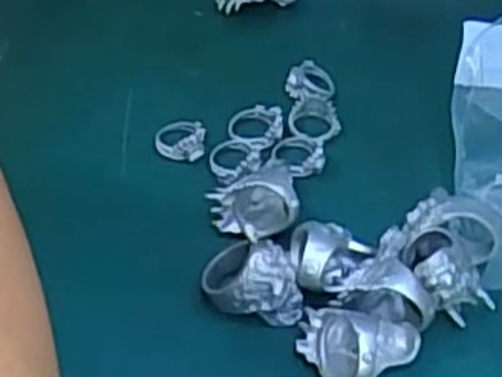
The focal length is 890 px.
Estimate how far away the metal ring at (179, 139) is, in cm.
38.3
